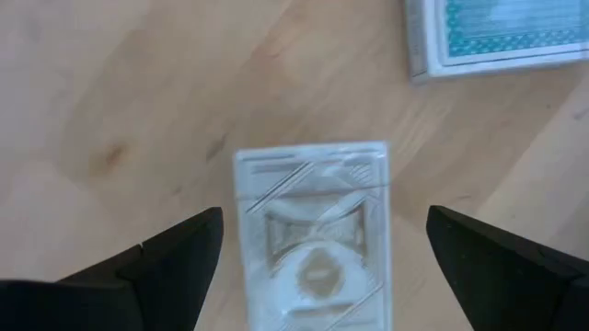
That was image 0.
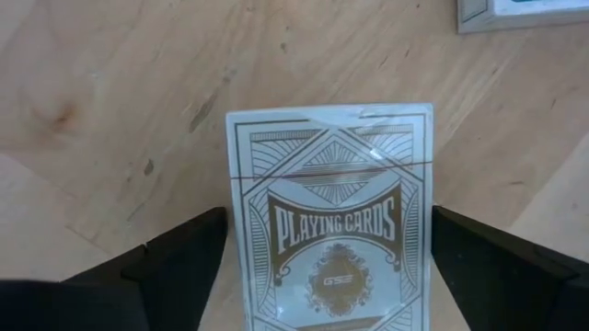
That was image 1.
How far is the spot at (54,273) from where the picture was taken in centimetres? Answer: 10 centimetres
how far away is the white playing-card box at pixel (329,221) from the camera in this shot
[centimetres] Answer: 9 centimetres
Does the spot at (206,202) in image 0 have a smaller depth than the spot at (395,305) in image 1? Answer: no
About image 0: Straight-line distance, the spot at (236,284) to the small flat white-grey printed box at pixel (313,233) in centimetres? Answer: 5 centimetres
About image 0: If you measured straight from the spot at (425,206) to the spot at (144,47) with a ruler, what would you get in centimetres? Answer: 16 centimetres
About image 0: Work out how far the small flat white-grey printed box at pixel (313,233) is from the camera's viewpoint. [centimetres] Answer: 13 centimetres
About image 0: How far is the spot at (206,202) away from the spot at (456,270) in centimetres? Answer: 11 centimetres
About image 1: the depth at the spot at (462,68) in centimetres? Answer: 11 centimetres
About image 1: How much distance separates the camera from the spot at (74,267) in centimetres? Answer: 10 centimetres
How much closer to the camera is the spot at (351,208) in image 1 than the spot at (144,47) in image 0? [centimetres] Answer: 4 centimetres
